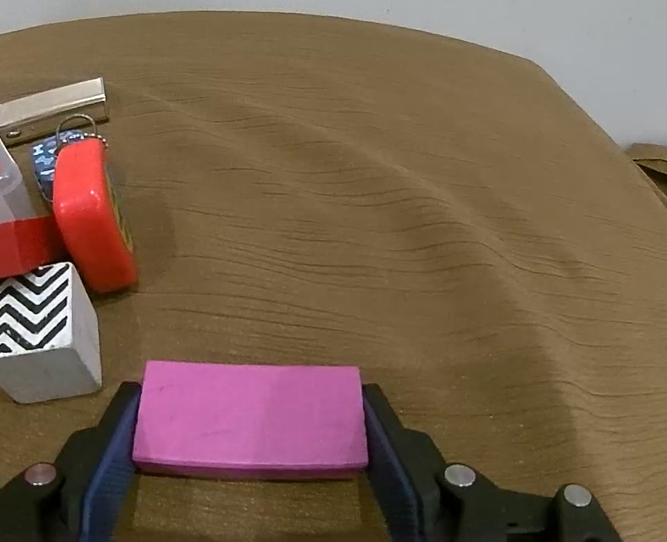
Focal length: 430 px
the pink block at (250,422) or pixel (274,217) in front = pink block at (250,422)
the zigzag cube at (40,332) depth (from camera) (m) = 0.090
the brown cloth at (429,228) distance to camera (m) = 0.179
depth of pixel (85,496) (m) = 0.061
